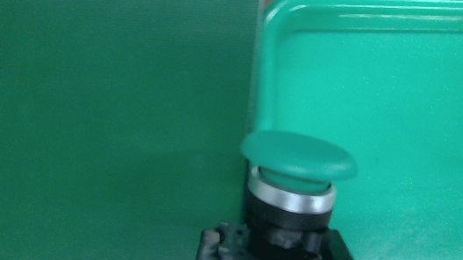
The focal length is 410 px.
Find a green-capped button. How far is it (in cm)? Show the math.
Location: (302, 164)
Endpoints: (242, 150), (353, 175)
Apparent size = √((353 − 242)² + (175 − 150)²) = 114 px
Physical size ≈ 4.4 cm
Depth = focal length × physical size ÷ apparent size = 410 × 4.4 ÷ 114 = 15.8 cm
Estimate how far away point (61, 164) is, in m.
0.16
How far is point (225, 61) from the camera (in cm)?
16.9
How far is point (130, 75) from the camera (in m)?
0.16
